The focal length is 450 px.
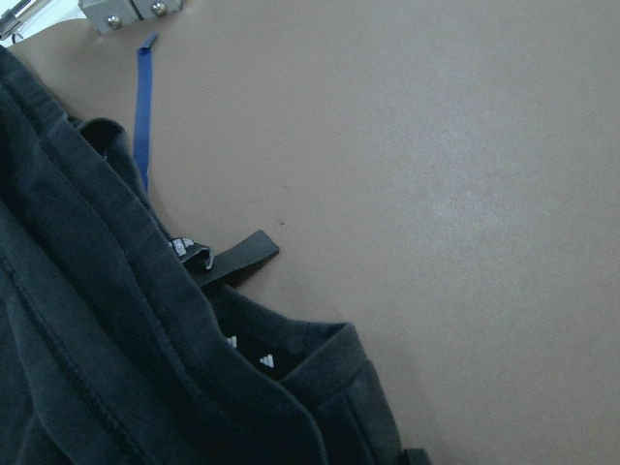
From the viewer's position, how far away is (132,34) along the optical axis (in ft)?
1.013

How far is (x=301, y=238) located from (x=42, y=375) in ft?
0.387

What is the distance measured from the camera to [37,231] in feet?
0.746

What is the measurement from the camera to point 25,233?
22.2cm

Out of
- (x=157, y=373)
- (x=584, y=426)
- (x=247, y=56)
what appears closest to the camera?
(x=584, y=426)

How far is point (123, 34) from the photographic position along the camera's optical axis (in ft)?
1.020

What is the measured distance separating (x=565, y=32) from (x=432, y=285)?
0.535 feet

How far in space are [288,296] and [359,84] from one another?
0.420 ft

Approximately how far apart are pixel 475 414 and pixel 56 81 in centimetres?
32.1

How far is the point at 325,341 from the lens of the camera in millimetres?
167

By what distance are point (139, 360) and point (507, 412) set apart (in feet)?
0.461

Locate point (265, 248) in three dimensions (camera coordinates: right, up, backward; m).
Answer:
(-0.021, -0.008, -0.208)

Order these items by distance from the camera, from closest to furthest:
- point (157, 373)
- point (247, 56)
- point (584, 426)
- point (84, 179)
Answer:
point (584, 426) → point (157, 373) → point (84, 179) → point (247, 56)

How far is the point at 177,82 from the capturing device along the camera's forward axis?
0.280m

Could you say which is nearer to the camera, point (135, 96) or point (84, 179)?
point (84, 179)

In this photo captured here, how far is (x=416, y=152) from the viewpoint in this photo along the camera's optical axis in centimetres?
22.0

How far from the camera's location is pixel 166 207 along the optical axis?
0.767 feet

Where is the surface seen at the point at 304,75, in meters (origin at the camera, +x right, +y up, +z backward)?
(-0.004, 0.091, -0.262)

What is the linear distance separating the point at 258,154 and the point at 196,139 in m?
0.041

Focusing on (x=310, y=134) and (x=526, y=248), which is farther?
(x=310, y=134)

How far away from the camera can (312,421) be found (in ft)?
0.511

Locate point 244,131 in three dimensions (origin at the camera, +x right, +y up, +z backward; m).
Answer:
(-0.037, 0.055, -0.249)

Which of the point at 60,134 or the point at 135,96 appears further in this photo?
the point at 135,96
